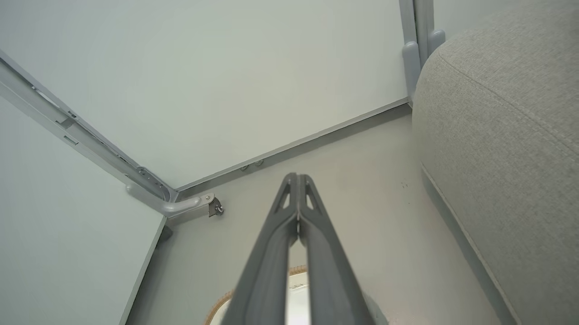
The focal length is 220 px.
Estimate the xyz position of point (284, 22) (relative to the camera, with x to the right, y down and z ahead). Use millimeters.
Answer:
(-13, -379, 533)

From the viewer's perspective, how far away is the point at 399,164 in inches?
24.90

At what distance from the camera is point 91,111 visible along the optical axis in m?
0.69

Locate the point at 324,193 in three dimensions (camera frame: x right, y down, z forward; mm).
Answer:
(106, 47, 688)

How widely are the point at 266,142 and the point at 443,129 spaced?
1.869ft

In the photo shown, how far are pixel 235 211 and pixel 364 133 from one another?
54.5 centimetres

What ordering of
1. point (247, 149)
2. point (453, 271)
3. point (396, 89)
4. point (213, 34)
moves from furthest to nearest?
point (247, 149) > point (396, 89) > point (213, 34) > point (453, 271)

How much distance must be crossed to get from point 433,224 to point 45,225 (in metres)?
0.92

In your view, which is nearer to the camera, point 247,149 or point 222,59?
point 222,59

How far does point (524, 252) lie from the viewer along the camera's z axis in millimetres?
208

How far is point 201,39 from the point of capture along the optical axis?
554 mm

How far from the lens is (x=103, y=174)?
0.69 meters

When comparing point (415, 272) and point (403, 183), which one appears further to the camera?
point (403, 183)

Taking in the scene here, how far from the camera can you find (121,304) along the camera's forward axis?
0.61 m

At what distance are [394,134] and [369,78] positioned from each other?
0.20 metres

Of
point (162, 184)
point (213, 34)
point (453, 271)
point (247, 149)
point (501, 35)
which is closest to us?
point (501, 35)

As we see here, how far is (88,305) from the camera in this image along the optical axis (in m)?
0.54

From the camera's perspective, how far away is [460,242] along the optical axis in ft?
1.45

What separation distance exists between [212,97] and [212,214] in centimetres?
40.3

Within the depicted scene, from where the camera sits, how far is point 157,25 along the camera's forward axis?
52.6 centimetres

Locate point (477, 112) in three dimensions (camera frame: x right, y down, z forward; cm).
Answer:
(21.6, -7.7, 24.8)

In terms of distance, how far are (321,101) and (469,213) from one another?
1.636ft

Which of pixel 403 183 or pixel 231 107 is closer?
pixel 403 183
